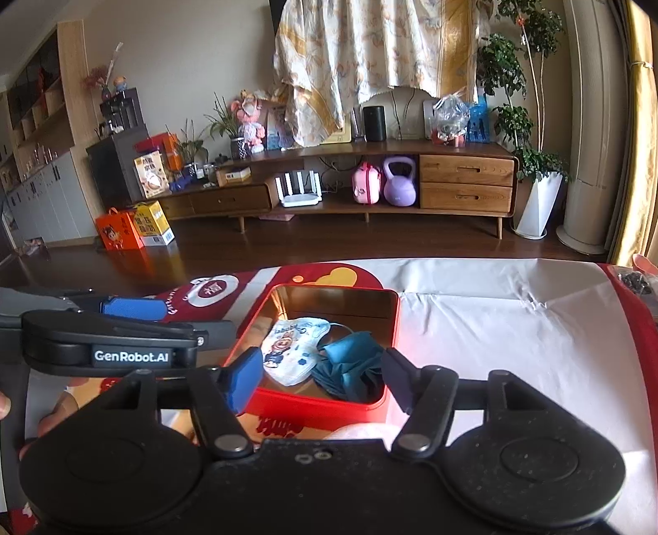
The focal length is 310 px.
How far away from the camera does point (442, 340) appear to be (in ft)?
1.27

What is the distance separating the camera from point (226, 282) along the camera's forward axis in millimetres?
573

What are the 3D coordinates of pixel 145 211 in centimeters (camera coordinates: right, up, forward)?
(-124.7, 39.6, 182.2)

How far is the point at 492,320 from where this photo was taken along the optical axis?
0.40m

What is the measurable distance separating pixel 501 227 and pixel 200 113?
6.645 feet

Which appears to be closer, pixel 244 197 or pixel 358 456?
pixel 358 456

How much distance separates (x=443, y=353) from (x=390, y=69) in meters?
1.50

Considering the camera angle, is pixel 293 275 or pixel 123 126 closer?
pixel 293 275

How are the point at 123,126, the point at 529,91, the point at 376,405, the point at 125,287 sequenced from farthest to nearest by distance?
the point at 123,126 → the point at 125,287 → the point at 529,91 → the point at 376,405

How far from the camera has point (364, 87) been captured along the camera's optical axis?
1.43m

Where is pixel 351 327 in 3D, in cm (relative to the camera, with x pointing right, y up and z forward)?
(3.2, -8.3, 42.7)

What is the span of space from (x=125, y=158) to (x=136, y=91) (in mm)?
578

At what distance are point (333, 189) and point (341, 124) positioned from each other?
0.43 metres

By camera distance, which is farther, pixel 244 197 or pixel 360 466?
pixel 244 197

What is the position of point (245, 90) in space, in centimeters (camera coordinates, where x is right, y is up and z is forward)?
(-52.0, 112.4, 167.8)

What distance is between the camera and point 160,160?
6.203ft

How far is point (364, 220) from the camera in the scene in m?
1.83

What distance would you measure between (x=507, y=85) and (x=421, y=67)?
17.90 inches

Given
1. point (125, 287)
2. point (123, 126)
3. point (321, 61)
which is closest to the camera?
point (321, 61)

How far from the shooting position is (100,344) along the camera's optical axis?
10.1cm

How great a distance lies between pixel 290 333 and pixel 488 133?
1649 mm

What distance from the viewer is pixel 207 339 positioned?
0.538ft

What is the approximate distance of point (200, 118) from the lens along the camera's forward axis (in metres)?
1.85
